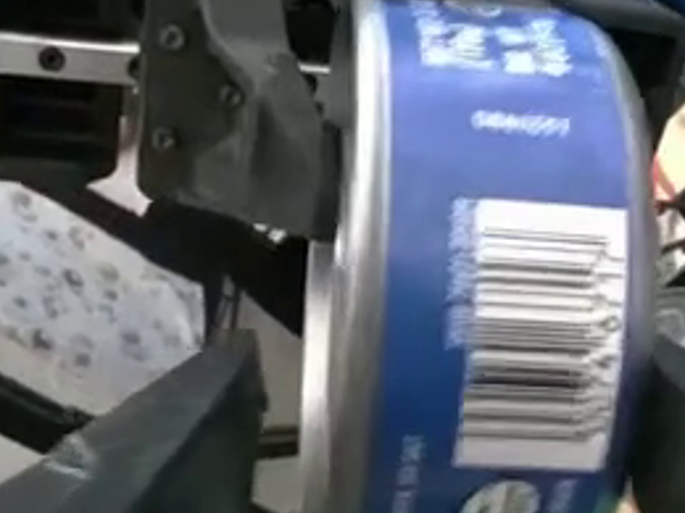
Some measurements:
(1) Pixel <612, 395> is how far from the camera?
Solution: 3.5 inches
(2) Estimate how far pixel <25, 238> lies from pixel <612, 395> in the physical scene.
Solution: 148.5 inches
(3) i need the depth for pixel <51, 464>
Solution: 2.8 inches
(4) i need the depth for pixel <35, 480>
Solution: 2.7 inches
